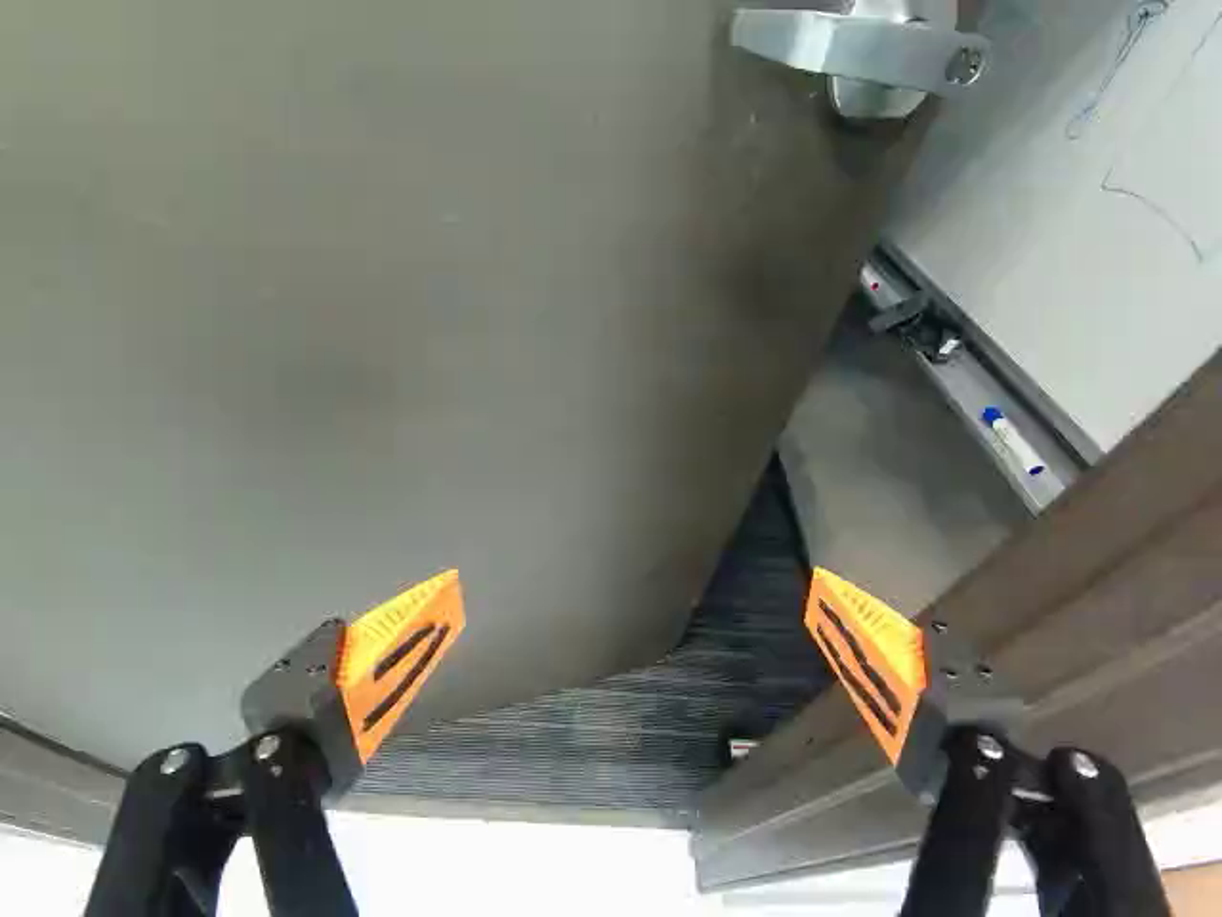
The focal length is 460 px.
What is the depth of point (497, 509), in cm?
50.2
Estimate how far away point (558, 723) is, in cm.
92.5
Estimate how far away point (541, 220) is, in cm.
30.9
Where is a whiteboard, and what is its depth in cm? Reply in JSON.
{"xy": [1058, 205], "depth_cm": 59.7}
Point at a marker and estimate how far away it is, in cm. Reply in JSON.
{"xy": [990, 415], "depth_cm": 63.5}
